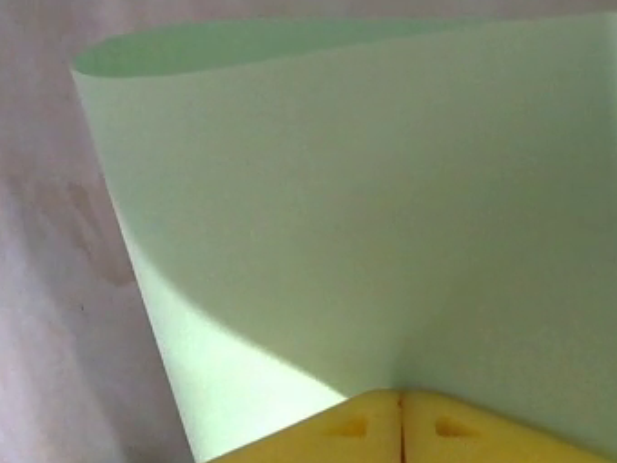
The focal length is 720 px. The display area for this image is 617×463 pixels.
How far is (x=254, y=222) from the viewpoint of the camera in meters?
0.099

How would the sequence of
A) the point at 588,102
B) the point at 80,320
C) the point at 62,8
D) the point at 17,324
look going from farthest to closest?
the point at 17,324 > the point at 80,320 > the point at 62,8 > the point at 588,102

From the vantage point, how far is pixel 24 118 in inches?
6.71

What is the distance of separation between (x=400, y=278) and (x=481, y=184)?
0.69 inches

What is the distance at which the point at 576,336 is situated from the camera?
71 mm

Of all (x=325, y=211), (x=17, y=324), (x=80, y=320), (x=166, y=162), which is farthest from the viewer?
(x=17, y=324)

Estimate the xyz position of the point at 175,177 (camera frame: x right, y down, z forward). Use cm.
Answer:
(-1.9, -0.8, 10.9)

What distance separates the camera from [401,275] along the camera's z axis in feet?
0.276

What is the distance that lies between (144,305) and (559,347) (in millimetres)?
95

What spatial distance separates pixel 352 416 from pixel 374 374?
1.1cm

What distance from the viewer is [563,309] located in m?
0.071

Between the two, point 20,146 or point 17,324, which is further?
point 17,324

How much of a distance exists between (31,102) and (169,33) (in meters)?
0.075

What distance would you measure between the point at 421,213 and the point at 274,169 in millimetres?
22

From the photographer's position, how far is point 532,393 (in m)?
0.078

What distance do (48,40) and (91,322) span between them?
6.3 cm

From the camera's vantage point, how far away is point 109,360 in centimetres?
17.0

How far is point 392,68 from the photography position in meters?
0.074

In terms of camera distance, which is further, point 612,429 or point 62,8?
point 62,8

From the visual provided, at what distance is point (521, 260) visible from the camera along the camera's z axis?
72 millimetres

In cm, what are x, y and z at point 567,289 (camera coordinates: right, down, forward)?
(2.6, 0.6, 7.0)

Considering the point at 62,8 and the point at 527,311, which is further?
the point at 62,8

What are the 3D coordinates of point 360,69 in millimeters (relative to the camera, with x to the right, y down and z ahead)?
(6, -18, 77)
